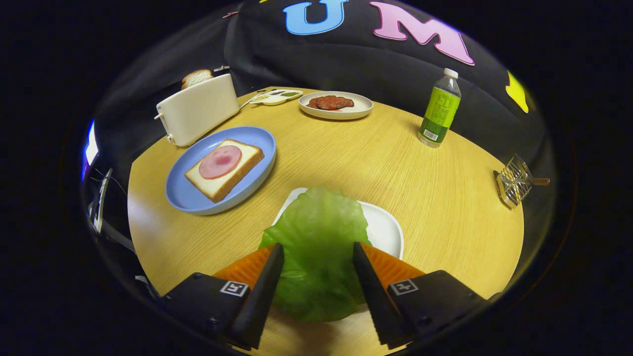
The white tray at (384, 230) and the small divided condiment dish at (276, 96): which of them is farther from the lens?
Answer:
The small divided condiment dish
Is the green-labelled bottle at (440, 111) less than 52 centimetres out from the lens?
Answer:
Yep
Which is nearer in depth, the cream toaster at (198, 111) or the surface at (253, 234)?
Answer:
The surface at (253, 234)
